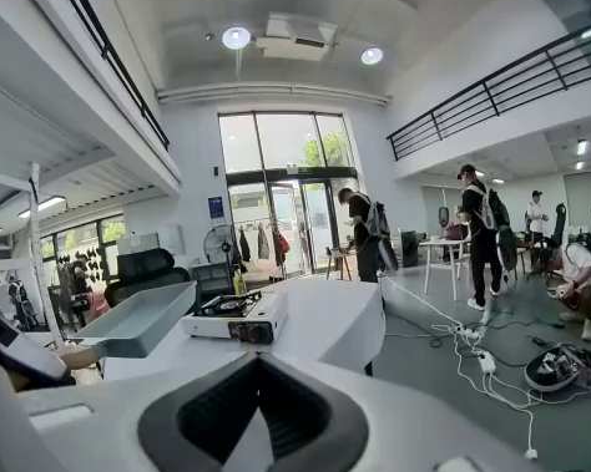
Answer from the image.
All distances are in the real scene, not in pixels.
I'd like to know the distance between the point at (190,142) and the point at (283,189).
~2.37 m
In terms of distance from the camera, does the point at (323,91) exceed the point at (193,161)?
yep
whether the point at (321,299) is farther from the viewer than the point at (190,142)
nope
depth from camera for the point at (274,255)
~4.06 m
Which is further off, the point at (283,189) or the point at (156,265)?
the point at (283,189)
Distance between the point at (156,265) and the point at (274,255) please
~3.23 m
